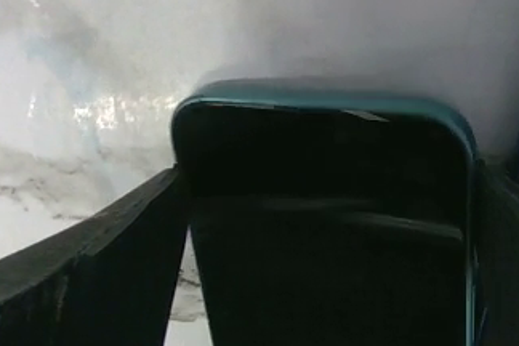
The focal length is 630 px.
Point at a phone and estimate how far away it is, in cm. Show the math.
Pixel: (330, 236)
Edge pixels: (202, 281), (471, 281)
Size in pixels = 471 - 202 = 269 px
Physical size: about 6.8 cm
Depth = focal length * physical size / size in pixels = 630 * 6.8 / 269 = 15.9 cm
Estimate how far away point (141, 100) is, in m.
0.154
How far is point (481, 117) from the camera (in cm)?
14.5
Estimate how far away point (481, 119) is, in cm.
14.6
